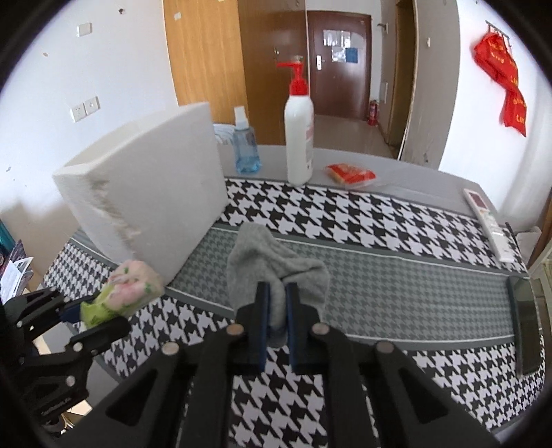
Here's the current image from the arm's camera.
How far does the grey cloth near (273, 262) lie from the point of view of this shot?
13.3 cm.
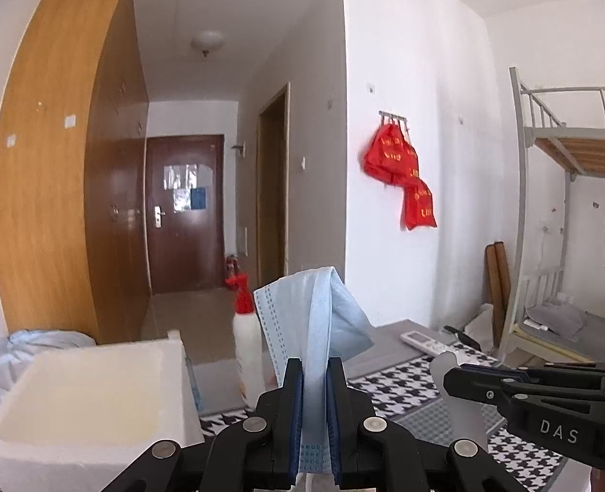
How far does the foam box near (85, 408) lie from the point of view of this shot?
21.6 cm.
